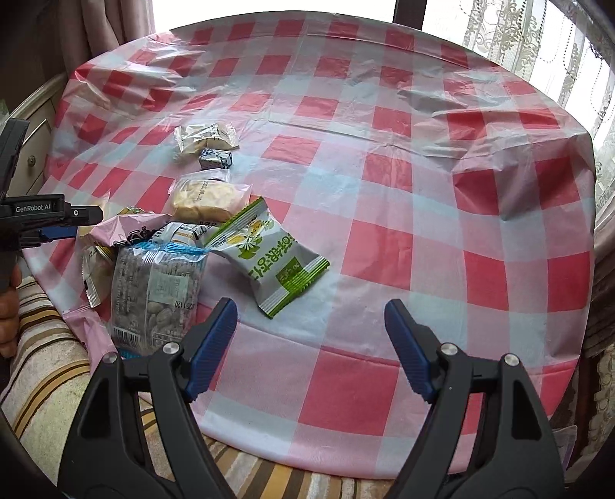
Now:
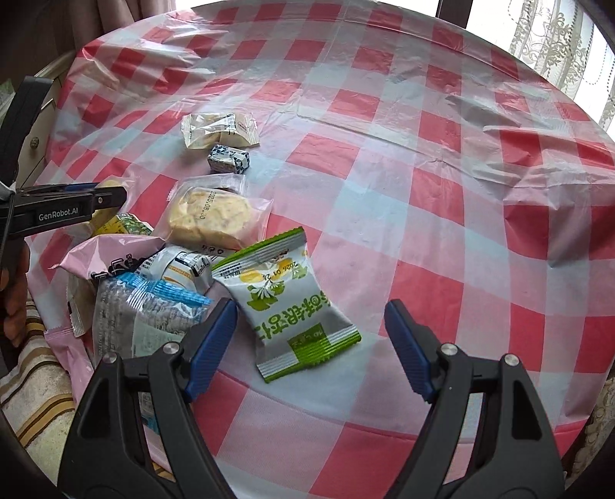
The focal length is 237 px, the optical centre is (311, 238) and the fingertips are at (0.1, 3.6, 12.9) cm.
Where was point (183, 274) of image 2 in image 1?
[187, 236]
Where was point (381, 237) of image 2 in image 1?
[339, 204]
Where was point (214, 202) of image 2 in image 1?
[207, 188]
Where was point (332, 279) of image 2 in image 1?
[300, 235]
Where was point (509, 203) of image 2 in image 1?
[457, 172]
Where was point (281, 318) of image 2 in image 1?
[266, 259]
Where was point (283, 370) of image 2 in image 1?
[279, 304]
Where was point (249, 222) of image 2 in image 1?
[235, 199]
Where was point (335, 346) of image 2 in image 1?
[311, 273]
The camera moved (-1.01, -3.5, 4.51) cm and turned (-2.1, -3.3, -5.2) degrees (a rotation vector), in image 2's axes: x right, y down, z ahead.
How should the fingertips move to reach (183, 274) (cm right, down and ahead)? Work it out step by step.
Same point in image 1: (187, 236)
Lens distortion: too large to triangulate
Depth ≈ 11.6 cm
Right of the camera ≈ -7.0 cm
Down from the camera ≈ 2.0 cm
Offset = (right, down, depth) − fingertips = (-7.0, 2.0, 11.6) − (0.1, 3.6, 12.9) = (-7.1, -1.6, -1.3) cm
Between the fingers? no
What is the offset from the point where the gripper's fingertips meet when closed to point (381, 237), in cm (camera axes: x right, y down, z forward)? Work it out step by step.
Same point in image 1: (339, 204)
Lens distortion: small
With the camera's turn undone = (339, 204) rotated by (2.1, 3.3, 5.2) degrees = (357, 198)
Disparity in y = 198 − 237 = -39 px
Pixels from centre = 198 − 238 = -40 px
Depth = (focal length × move down − pixels from centre × move ahead) ÷ disparity = (237 × (-3.5) − (-40) × 4.51) ÷ (-39) = (-829.5 − (-180.4)) ÷ (-39) = -649.1 ÷ (-39) = 16.6 cm
Right of the camera ≈ 5.1 cm
Down from the camera ≈ -0.1 cm
Offset = (right, down, depth) − fingertips = (5.1, -0.1, 16.6) − (0.1, 3.6, 12.9) = (5.0, -3.7, 3.7) cm
Between the fingers? no
